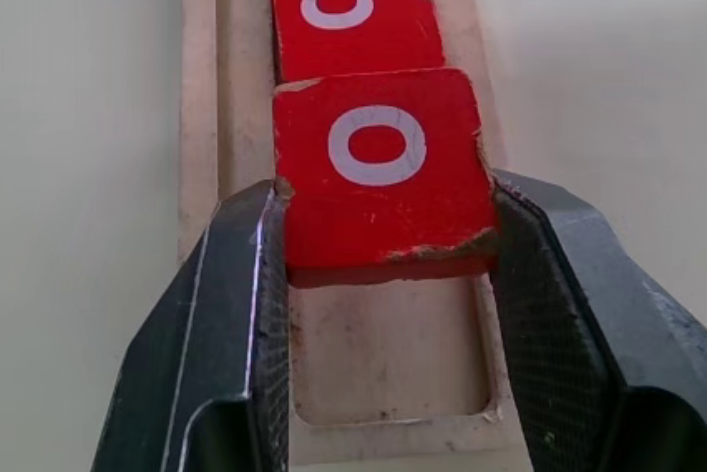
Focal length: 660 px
### Given a maximum jaw aperture of 7 centimetres, is the red tile at (380, 168) too wide to be grasped between the jaws?
[A] Yes
[B] No
[B]

### vertically in the picture, does the red tile at (380, 168) go down or up to reach the wooden tray at (399, 374)?
[A] down
[B] up
[A]

